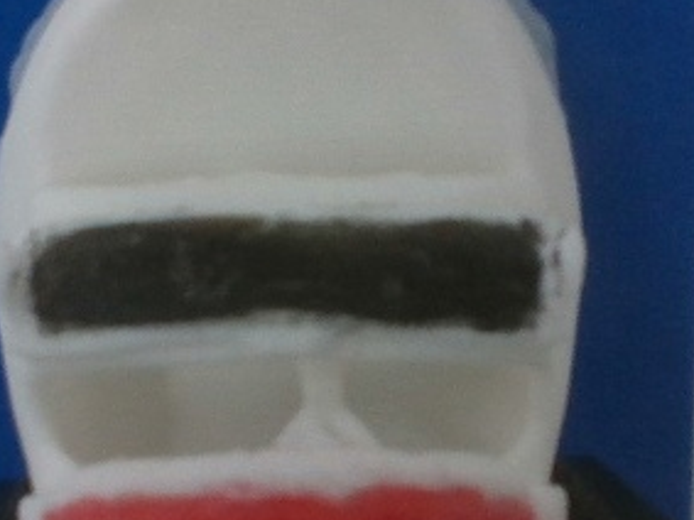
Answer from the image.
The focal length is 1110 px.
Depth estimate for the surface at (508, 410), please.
Around 9.7 cm.
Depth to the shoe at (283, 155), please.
Around 9.5 cm.
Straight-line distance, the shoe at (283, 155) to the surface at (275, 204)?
Around 0.5 cm.
